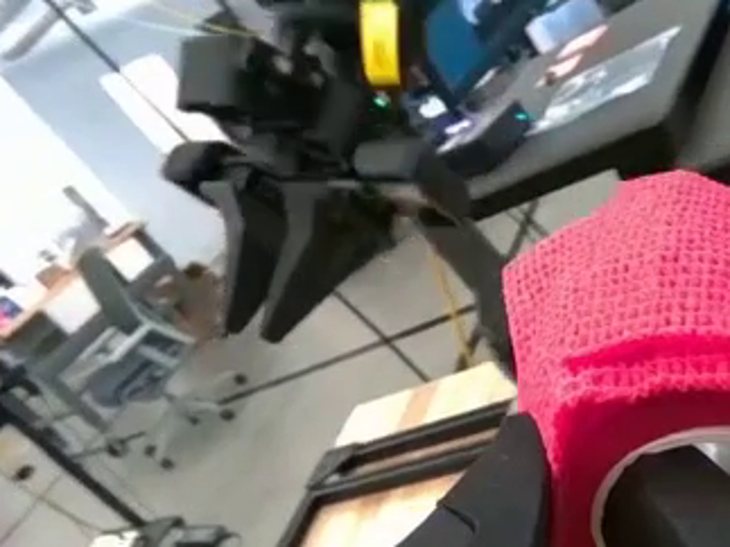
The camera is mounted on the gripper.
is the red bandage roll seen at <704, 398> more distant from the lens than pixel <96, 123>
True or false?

false

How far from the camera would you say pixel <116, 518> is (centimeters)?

344.0 centimeters

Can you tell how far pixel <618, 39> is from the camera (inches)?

47.8 inches

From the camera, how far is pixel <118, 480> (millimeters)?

4195 millimeters

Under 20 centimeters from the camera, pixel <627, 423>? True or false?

true

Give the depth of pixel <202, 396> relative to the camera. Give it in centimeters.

443.2 centimeters

